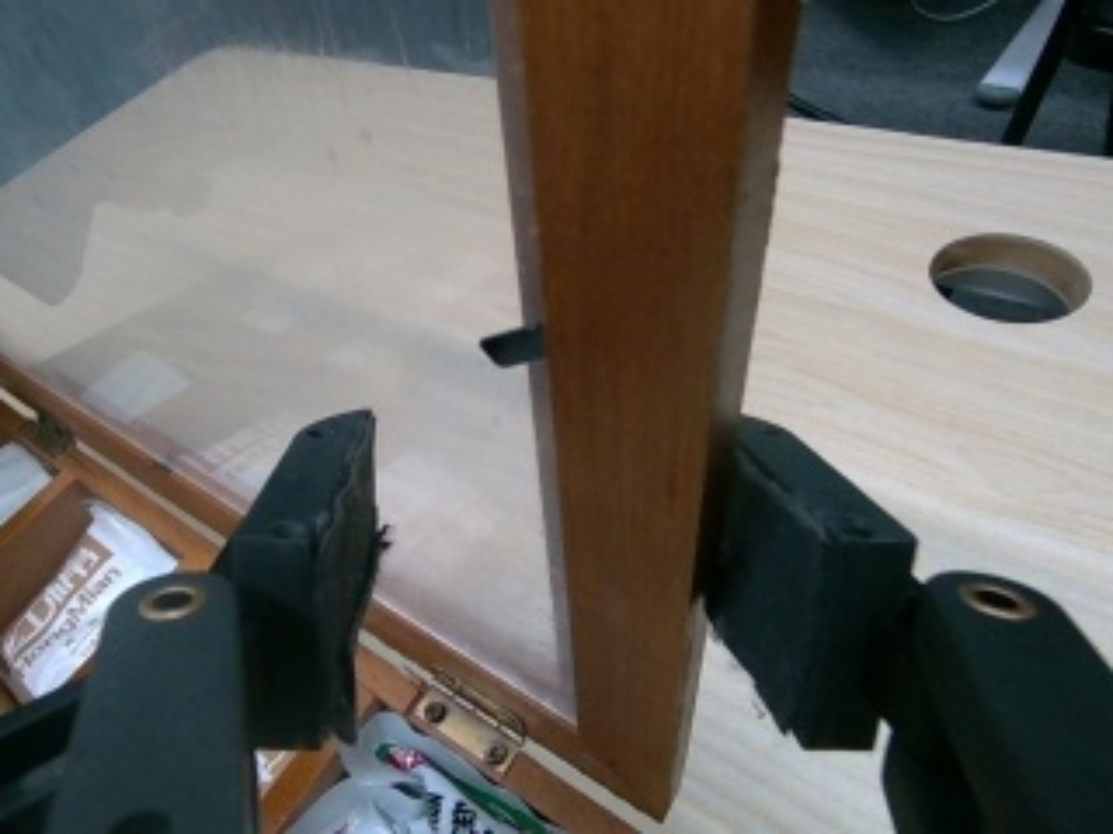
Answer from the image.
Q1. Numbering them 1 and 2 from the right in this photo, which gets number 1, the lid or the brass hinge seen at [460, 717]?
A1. the brass hinge

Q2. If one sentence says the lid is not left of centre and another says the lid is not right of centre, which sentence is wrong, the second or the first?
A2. the first

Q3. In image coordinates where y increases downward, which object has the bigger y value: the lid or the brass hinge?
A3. the brass hinge

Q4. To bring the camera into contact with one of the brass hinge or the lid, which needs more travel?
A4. the brass hinge

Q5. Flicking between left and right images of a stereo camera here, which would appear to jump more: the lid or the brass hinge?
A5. the lid

